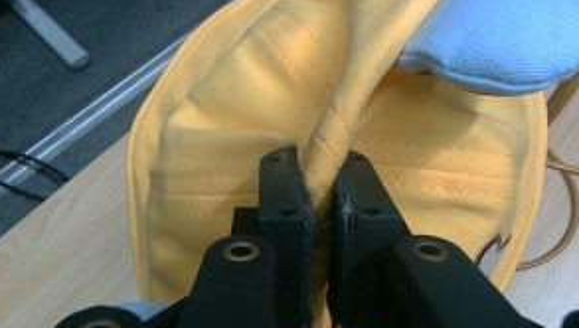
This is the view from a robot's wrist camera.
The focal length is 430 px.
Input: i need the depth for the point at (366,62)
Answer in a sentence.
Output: The image puts the point at (366,62) at a depth of 10 centimetres.
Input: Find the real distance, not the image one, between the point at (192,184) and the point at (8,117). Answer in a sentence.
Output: Measured point to point, the point at (192,184) and the point at (8,117) are 146 centimetres apart.
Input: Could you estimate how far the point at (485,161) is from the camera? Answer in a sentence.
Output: From the lens, the point at (485,161) is about 13 centimetres away.
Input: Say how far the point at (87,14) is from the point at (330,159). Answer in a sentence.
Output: The distance of the point at (87,14) from the point at (330,159) is about 168 centimetres.
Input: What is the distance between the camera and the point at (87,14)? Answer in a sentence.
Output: Along the camera's viewing axis, the point at (87,14) is 151 centimetres out.
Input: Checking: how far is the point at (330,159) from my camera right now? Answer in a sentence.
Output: The camera's distance to the point at (330,159) comes out to 10 centimetres.
